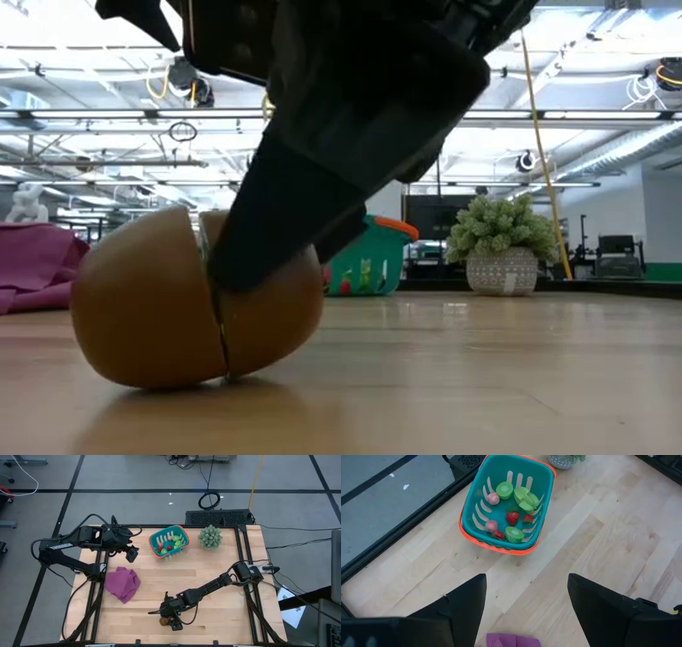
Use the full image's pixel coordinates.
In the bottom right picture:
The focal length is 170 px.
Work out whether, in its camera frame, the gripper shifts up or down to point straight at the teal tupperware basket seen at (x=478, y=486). Up.
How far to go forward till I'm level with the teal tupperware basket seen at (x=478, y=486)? 0.309 meters.
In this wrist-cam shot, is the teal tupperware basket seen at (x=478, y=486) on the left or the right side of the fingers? Left.
